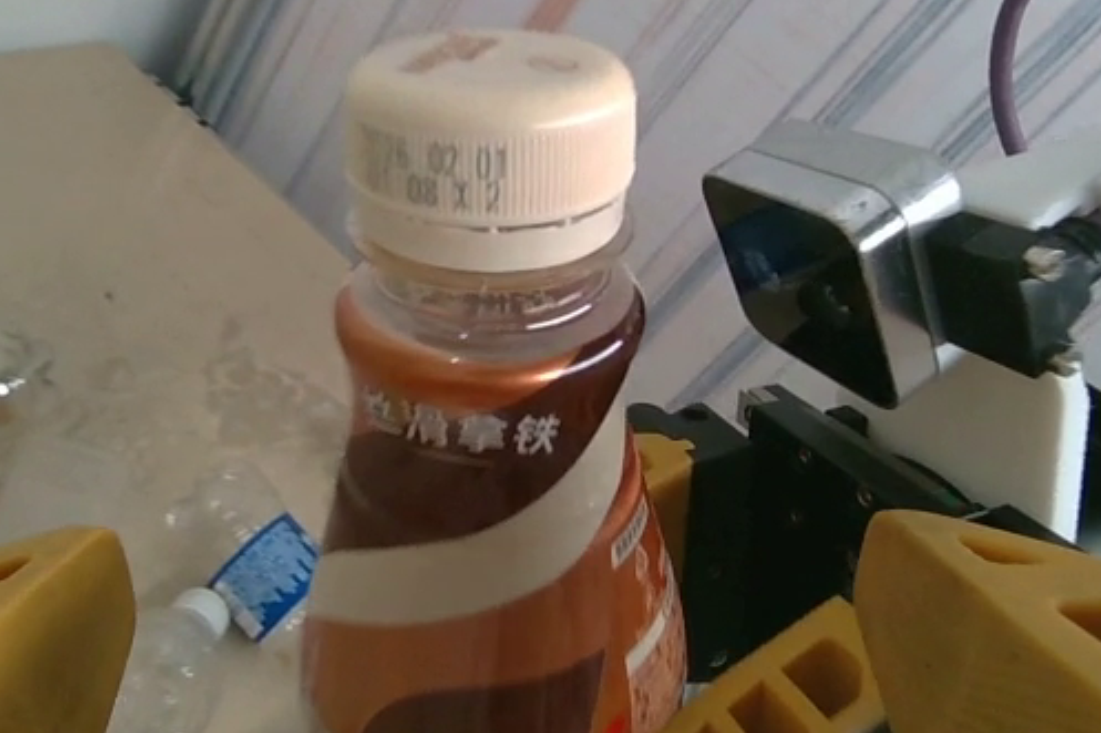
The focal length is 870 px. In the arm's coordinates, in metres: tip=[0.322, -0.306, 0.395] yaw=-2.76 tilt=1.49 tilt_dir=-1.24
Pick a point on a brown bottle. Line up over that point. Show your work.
Brown bottle: pixel (488, 446)
Going straight down, the gripper lands at: (408, 639)
Error right in the picture: about -0.005 m (measured in the arm's xy plane; from this camera angle, the point appears right of the landing spot)
Error up in the picture: about 0.007 m
Picture right, in the arm's axes = (cos(yaw), sin(yaw)) = (cos(-2.76), sin(-2.76)) = (-0.928, -0.372)
Picture up, in the arm's axes = (-sin(yaw), cos(yaw)) = (0.372, -0.928)
Move = error right * picture right + error up * picture up = -0.005 * (-0.928, -0.372) + 0.007 * (0.372, -0.928) = (0.007, -0.005) m
Target = tip + move = (0.322, -0.306) + (0.007, -0.005) = (0.329, -0.311) m
Distance to move = sqrt(0.007^2 + (-0.005)^2) = 0.009 m
Already lined up (within 0.02 m)? 0.009 < 0.02, so yes
